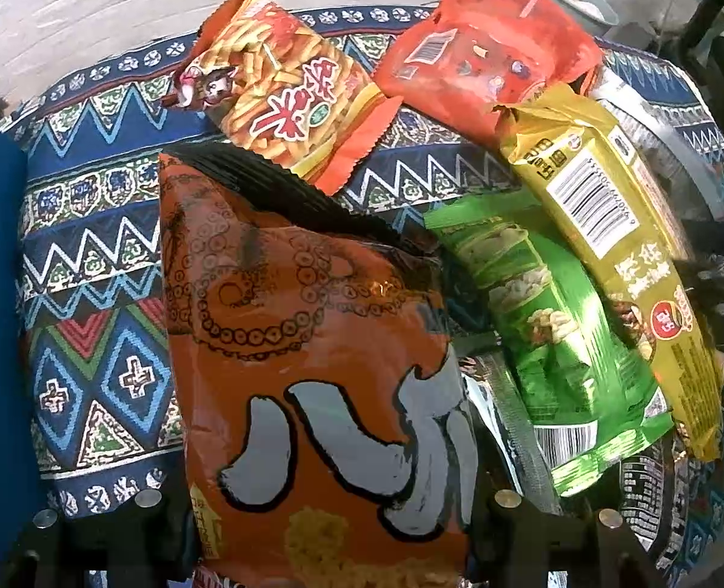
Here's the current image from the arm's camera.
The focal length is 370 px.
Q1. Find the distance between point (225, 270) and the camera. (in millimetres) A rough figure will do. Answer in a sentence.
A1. The range from the camera to point (225, 270) is 73 mm.

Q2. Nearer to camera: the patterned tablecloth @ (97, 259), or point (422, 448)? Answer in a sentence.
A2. Of the two, the patterned tablecloth @ (97, 259) and point (422, 448), the one nearest the camera is point (422, 448).

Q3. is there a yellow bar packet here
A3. Yes.

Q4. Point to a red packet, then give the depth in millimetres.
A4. (485, 60), 156 mm

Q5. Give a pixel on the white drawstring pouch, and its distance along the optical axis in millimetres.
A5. This photo doesn't show any white drawstring pouch.

